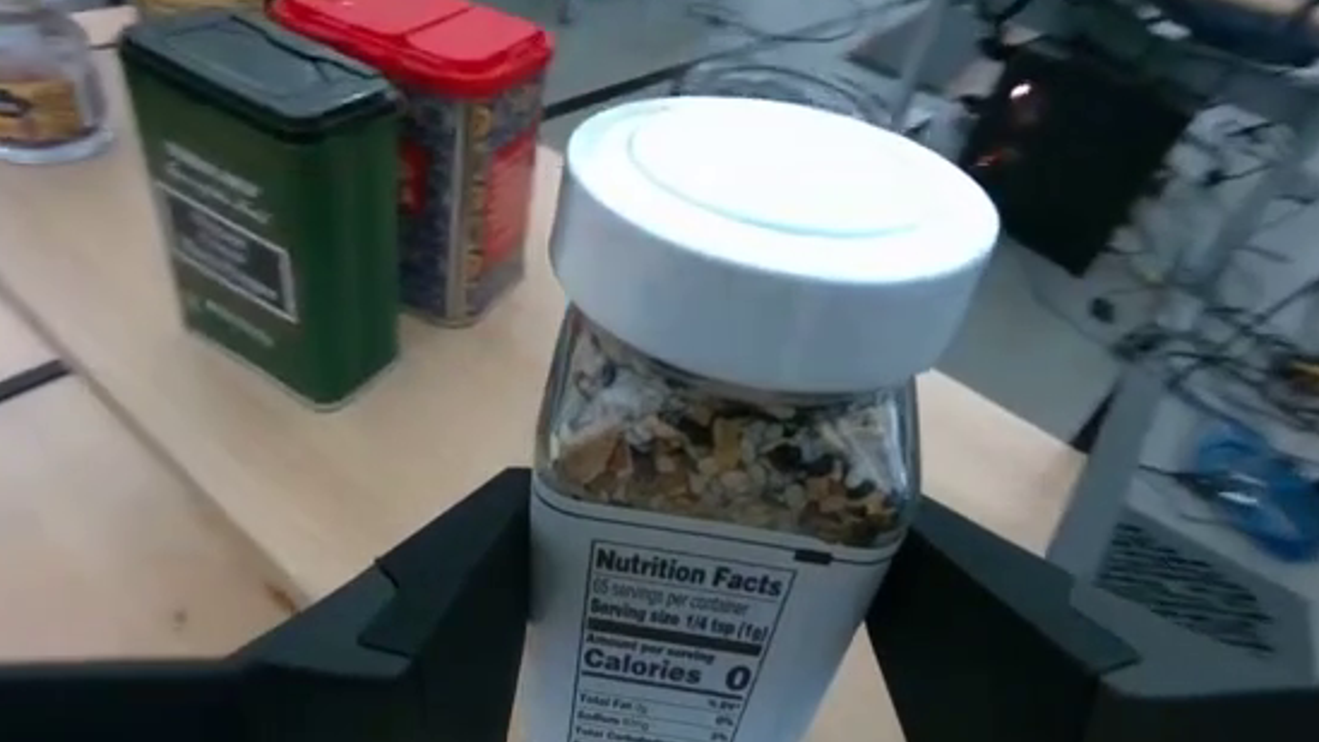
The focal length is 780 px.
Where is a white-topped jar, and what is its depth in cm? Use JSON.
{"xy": [774, 238], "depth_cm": 7.0}
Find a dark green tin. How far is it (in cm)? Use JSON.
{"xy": [267, 114], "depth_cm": 15.7}
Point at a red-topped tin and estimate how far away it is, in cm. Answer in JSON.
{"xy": [455, 46], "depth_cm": 19.6}
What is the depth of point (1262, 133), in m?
2.268
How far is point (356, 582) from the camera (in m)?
0.071
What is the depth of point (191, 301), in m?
0.209
